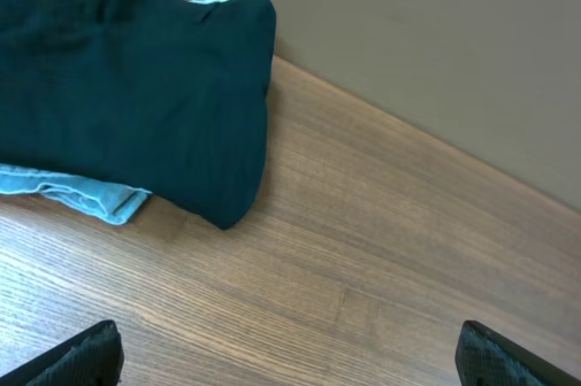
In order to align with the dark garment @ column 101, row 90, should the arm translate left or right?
Pretty sure it's left.
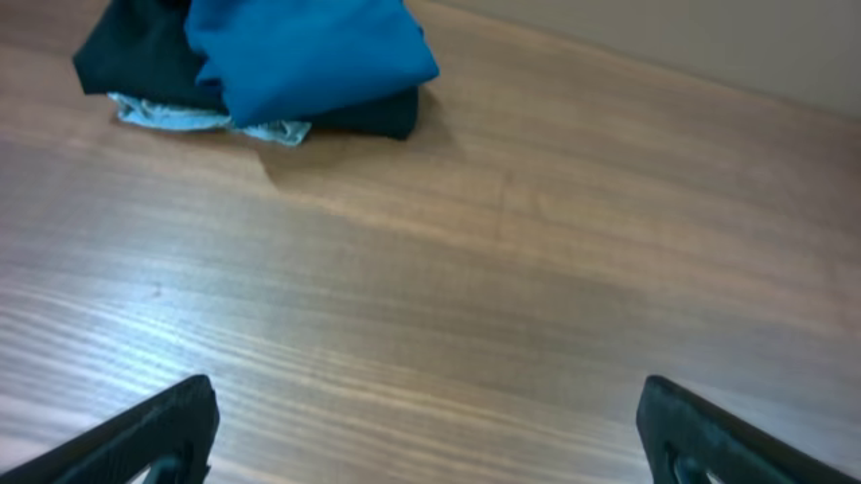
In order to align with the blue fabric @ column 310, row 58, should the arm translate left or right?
Pretty sure it's left.
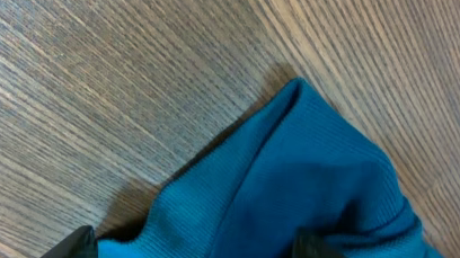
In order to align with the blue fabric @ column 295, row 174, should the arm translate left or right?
Pretty sure it's right.
